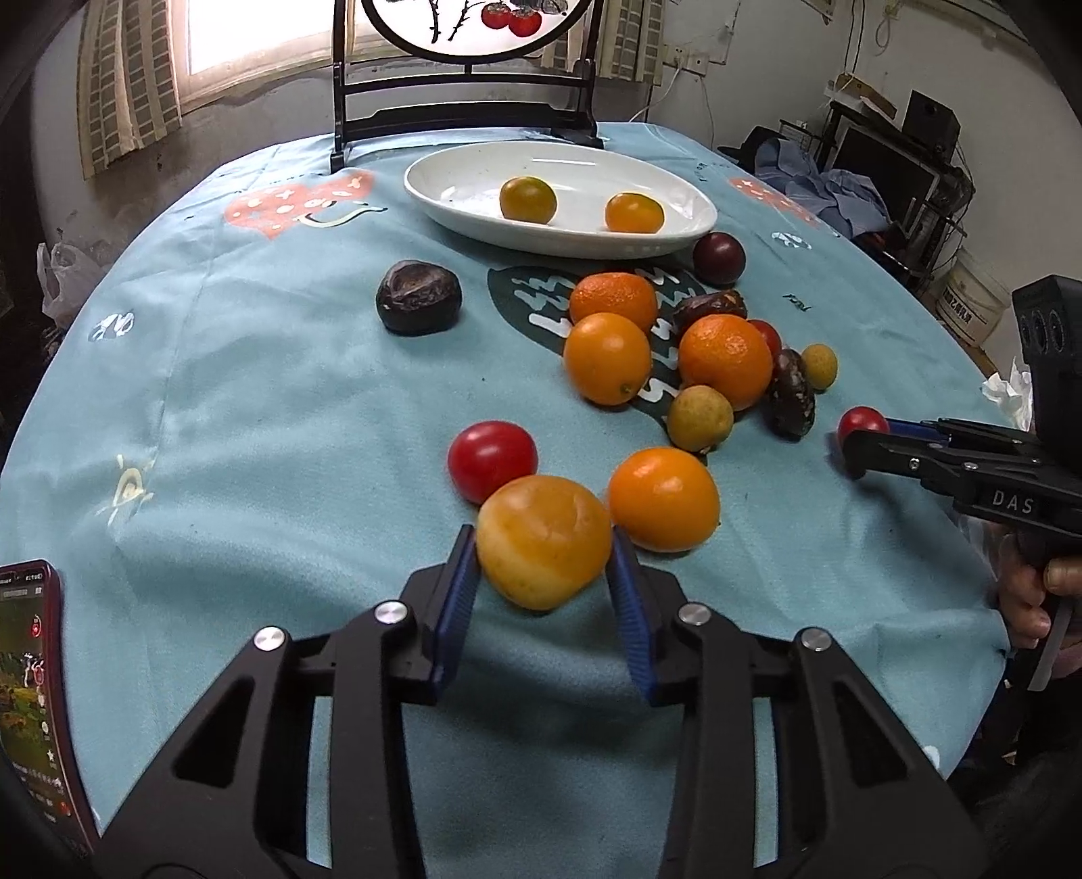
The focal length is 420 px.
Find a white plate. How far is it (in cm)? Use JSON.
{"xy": [456, 184], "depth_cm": 32.3}
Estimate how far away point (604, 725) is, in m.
0.097
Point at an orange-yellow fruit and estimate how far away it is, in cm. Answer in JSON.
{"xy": [663, 495], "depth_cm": 12.3}
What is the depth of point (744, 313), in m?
0.194
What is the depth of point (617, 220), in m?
0.255
